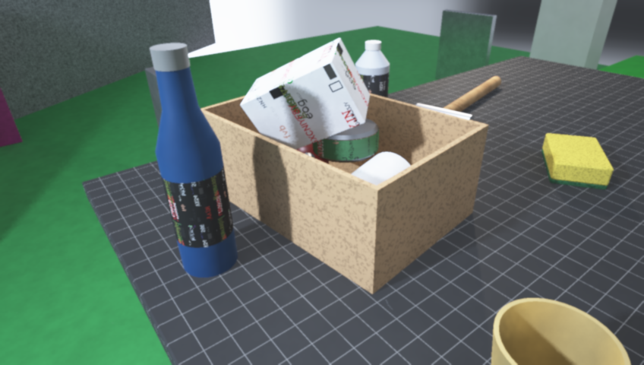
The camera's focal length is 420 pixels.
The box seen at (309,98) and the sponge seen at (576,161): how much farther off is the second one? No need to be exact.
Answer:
The sponge seen at (576,161) sits 123mm further back.
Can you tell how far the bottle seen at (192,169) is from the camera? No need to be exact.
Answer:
380mm.
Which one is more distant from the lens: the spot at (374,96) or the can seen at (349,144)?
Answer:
The spot at (374,96) is further.
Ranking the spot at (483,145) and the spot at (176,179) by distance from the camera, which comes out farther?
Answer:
The spot at (483,145), it's more distant.
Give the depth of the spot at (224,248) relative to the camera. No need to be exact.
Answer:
Close to 437mm.
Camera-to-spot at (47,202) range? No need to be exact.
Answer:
Approximately 2159mm.
